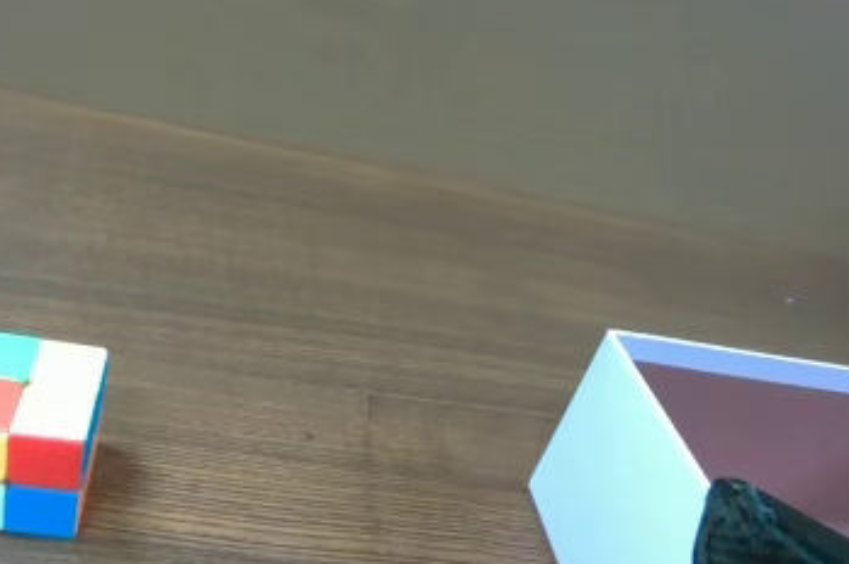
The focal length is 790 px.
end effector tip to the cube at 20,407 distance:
7.7 in
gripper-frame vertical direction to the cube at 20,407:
down
